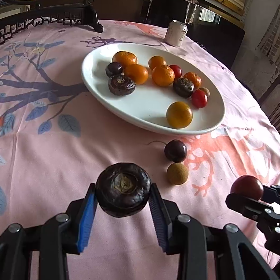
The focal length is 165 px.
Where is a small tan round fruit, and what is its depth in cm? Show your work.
Pixel: (177, 173)
Edges: (177, 162), (177, 185)
Size in pixels = 185 − 162 = 23 px
Physical size ≈ 2.4 cm
Depth = focal length × physical size ÷ size in pixels = 165 × 2.4 ÷ 23 = 17.2 cm
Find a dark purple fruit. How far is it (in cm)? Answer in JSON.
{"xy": [174, 151], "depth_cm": 17.8}
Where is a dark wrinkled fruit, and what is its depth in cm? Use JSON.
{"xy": [123, 190], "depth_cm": 10.7}
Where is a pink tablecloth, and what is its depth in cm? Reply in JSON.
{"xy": [15, 162], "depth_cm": 15.6}
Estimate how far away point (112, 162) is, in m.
0.181
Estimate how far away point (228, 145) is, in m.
0.234
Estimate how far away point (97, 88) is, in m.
0.232
